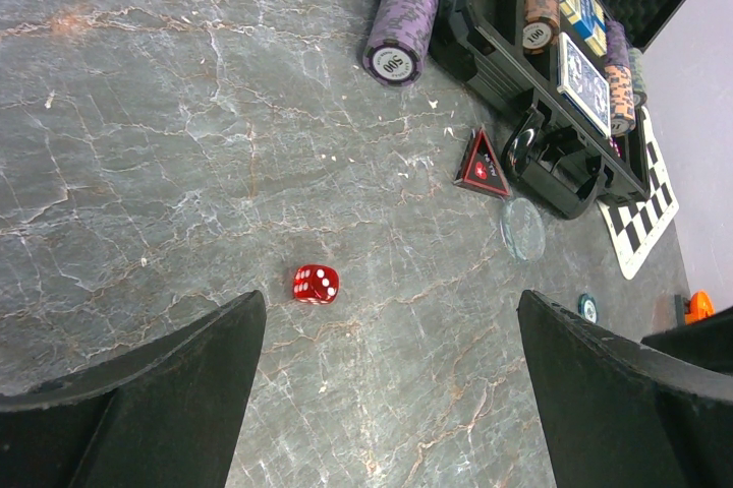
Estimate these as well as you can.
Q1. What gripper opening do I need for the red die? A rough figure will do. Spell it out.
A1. two centimetres

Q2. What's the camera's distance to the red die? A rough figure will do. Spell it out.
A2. twenty-two centimetres

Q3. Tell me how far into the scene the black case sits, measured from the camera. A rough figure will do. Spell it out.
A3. forty-five centimetres

